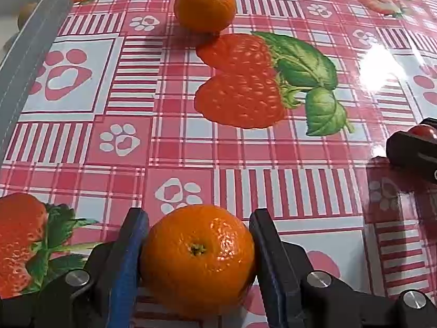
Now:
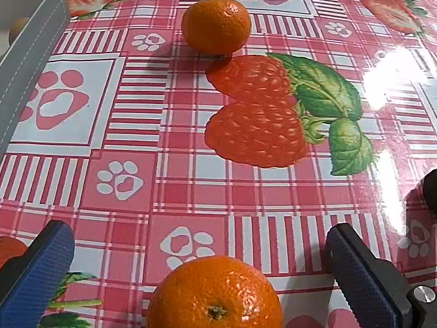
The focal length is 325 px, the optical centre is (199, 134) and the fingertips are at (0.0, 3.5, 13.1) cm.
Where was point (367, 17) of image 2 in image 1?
out of view
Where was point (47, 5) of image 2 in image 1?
out of view
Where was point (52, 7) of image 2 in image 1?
out of view
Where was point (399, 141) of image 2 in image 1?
[372, 108]
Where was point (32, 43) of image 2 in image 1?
[39, 28]
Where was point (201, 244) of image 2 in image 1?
[190, 192]
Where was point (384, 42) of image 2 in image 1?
[363, 22]
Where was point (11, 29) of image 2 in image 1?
[19, 15]
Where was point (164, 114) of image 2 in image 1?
[159, 84]
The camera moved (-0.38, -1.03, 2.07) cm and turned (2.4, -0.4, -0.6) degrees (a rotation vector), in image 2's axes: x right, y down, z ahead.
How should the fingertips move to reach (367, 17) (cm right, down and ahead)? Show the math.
In image 1: out of view, so can't triangulate
Depth by eye ≈ 22.3 cm
Right of the camera ≈ 13.5 cm
Down from the camera ≈ -9.4 cm
From the fingertips = (right, down, depth) - fingertips = (13.5, -9.4, 22.3) - (0.0, 3.5, 13.1) = (13.5, -12.9, 9.2) cm
Between the fingers? no
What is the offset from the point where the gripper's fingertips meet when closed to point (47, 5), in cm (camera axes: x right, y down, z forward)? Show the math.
In image 1: out of view, so can't triangulate
Depth by eye ≈ 16.4 cm
Right of the camera ≈ -8.9 cm
Down from the camera ≈ -7.5 cm
From the fingertips = (right, down, depth) - fingertips = (-8.9, -7.5, 16.4) - (0.0, 3.5, 13.1) = (-8.9, -11.0, 3.3) cm
Between the fingers? no
